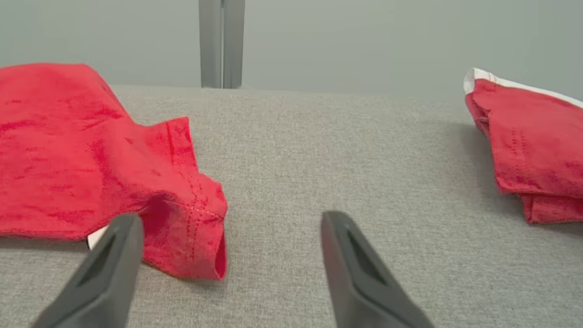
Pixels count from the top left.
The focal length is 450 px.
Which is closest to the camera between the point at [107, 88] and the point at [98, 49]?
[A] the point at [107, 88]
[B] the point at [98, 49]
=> [A] the point at [107, 88]
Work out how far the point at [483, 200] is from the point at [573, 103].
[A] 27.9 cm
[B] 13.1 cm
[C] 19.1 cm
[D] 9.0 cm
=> [B] 13.1 cm
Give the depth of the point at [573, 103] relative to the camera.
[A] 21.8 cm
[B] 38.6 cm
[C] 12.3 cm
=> [B] 38.6 cm
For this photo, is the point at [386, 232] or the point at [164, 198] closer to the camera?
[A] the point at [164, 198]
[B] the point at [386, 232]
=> [A] the point at [164, 198]
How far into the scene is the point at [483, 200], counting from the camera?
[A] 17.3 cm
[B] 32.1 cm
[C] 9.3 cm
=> [B] 32.1 cm
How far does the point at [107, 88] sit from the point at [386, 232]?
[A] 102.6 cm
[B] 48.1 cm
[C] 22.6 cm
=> [C] 22.6 cm
